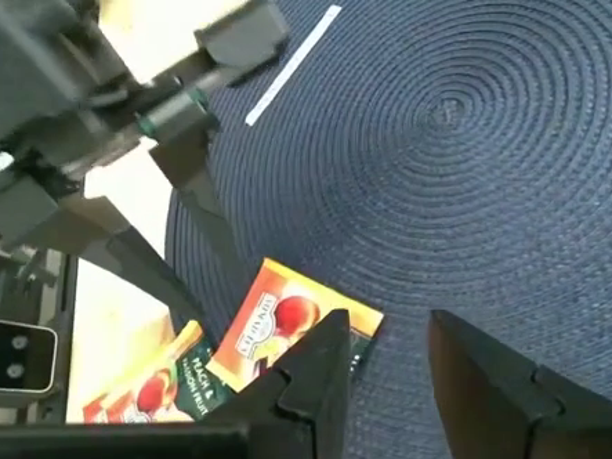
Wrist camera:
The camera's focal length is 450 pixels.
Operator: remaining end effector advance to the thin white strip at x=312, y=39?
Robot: 22.3 cm forward.
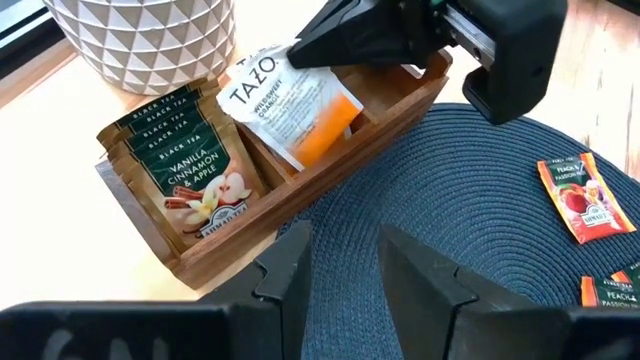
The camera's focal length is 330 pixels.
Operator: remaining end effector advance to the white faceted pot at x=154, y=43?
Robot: 13.1 cm forward.
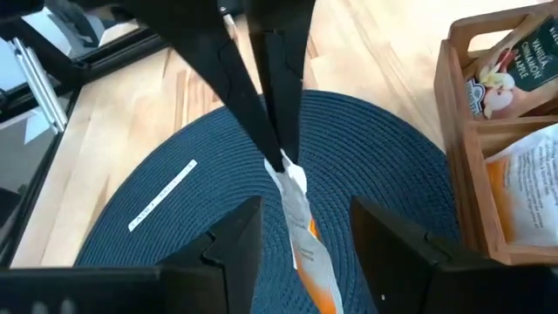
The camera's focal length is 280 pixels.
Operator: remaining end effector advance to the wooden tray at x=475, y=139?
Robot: 6.8 cm forward.
